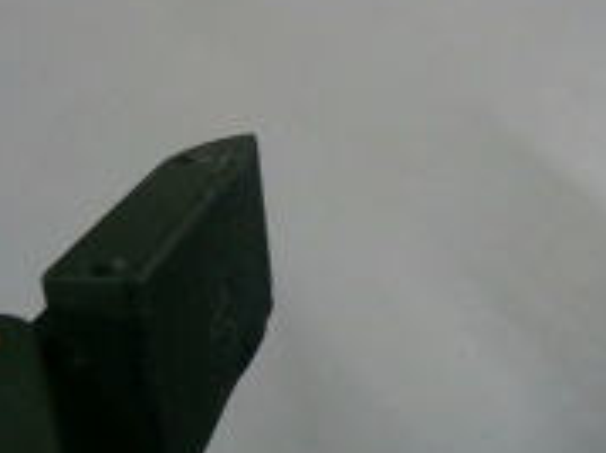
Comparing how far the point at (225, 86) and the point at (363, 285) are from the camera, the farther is the point at (225, 86).
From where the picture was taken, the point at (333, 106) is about 17.3 centimeters away.
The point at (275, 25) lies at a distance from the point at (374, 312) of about 8.8 centimeters.
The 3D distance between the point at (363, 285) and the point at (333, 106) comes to 4.7 centimeters.
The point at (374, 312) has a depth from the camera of 14.4 centimeters.
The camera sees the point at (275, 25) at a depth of 19.5 centimeters.
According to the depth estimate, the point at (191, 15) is 21.3 centimeters from the camera.
